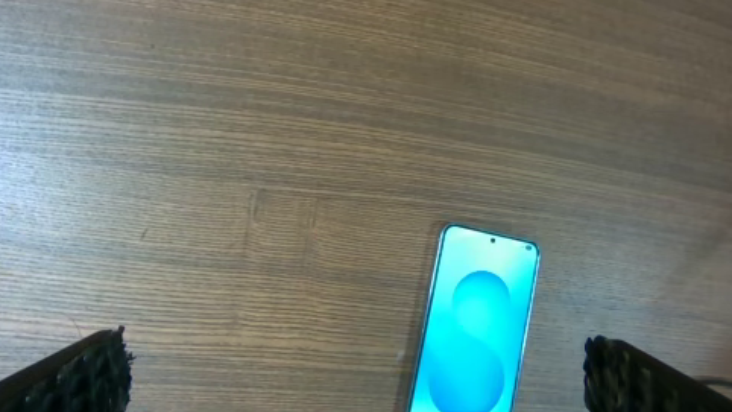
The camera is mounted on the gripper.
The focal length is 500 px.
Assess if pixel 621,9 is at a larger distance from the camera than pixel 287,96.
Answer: yes
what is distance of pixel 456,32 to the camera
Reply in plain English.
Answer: Pixel 456,32 sits about 33.5 cm away.
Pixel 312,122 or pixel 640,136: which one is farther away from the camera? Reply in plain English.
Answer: I'd go with pixel 640,136.
